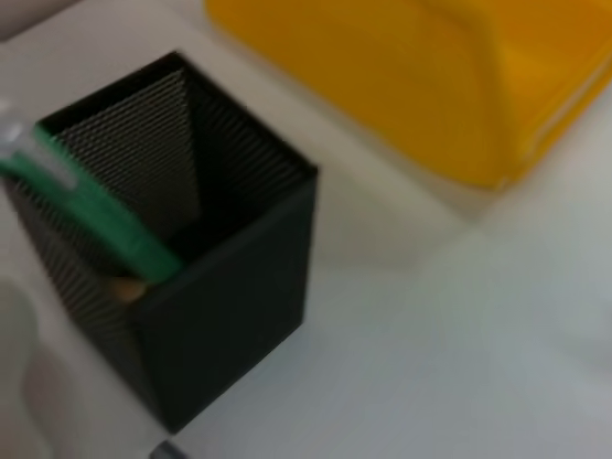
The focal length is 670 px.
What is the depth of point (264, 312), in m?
0.239
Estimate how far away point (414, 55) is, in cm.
28.2
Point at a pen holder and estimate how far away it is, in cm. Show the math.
Position in the image: (214, 183)
Edges: (73, 104), (279, 342)
Size in pixels = √((279 - 73)² + (342 - 104)²) = 315 px
Physical size ≈ 11.8 cm
Distance from the camera = focal length · physical size / size in pixels = 670 · 11.8 / 315 = 25.1 cm
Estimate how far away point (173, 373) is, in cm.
21.5
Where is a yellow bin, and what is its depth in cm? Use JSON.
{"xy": [466, 42], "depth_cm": 25.4}
